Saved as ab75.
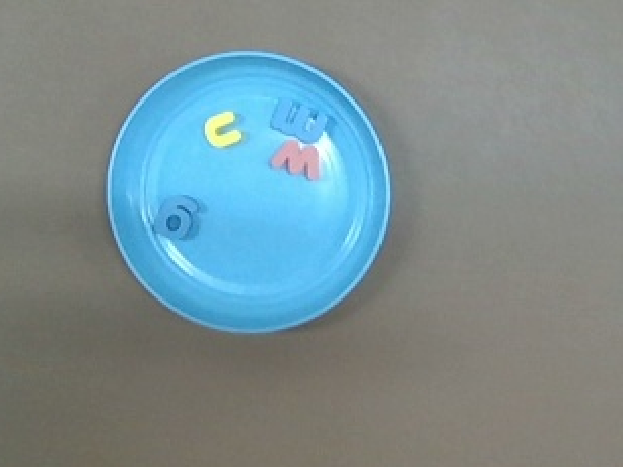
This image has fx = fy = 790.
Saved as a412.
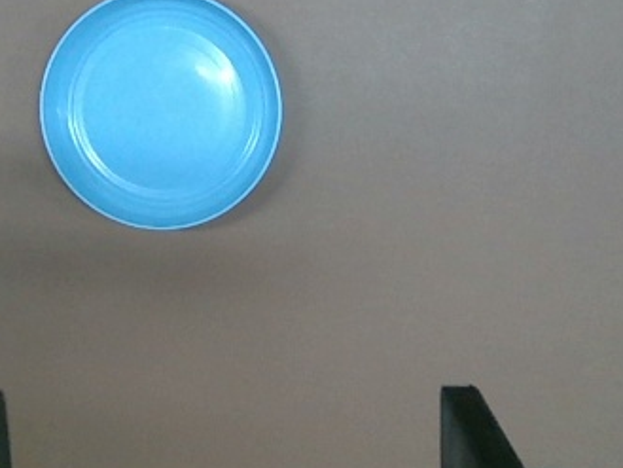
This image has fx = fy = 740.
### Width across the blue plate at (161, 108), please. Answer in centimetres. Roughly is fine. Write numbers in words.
Twenty centimetres

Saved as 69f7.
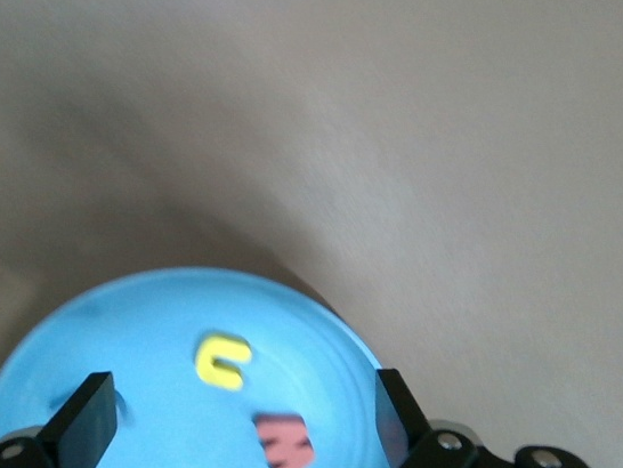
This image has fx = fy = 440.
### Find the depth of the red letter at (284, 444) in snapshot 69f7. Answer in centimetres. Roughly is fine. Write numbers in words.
Twenty-two centimetres

